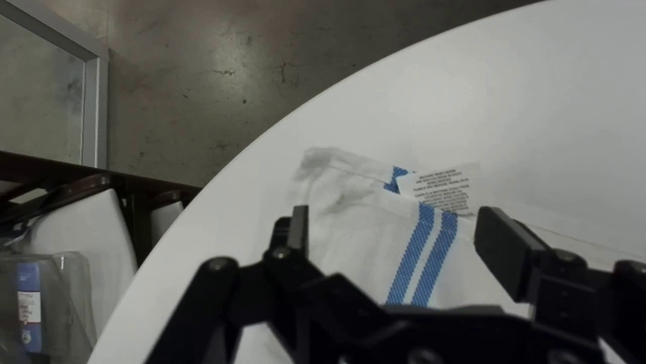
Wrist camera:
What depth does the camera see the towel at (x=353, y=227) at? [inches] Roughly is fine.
11 in
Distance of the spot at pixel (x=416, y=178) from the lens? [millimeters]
255 mm
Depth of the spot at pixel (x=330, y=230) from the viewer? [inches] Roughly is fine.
11 in
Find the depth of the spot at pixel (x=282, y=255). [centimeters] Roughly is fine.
12 cm
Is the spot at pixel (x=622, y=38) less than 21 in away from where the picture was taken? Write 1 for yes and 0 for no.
1
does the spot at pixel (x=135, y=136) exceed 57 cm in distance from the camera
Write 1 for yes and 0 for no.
1
